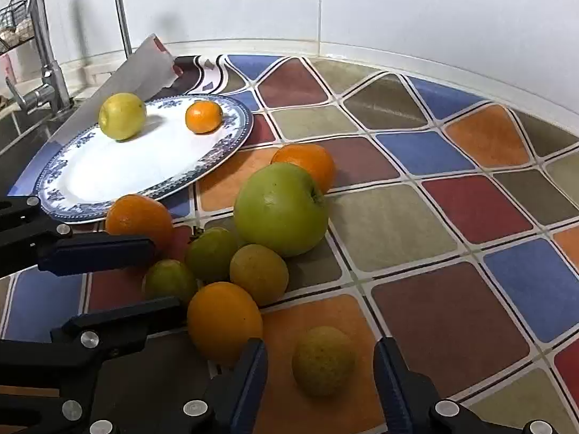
If the yellow-green fruit at <322, 358> rolls and bumps the orange at <222, 318>, does the orange at <222, 318> get pushed left or right as the camera sees it?
left

Would it be wrong to say the part of the plate at <95, 169> is in the left half of the picture?
no

Starting at the middle of the photo, does the path to the plate at <95, 169> head away from or towards the left border?
towards

Which way, left or right in the image, would the orange at <222, 318> be shoved if the yellow-green fruit at <322, 358> were pushed straight into it?
left

